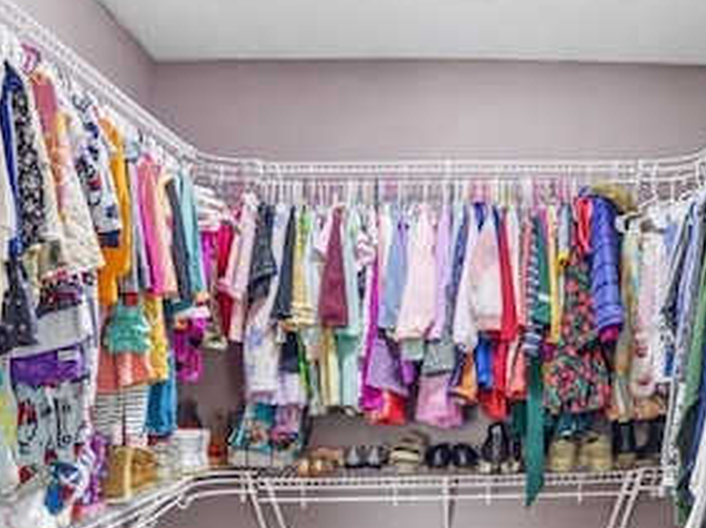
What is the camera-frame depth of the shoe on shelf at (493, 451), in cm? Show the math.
Opposite edges: (497, 422), (491, 473)
Actual size parallel to the image plane ≈ 18.4 cm
Size in the image = √((497 − 491)² + (473 − 422)²) = 51 px
Focal length ≈ 730 px
Distance = focal length × actual size / size in the image = 730 × 18.4 / 51 = 263.4 cm
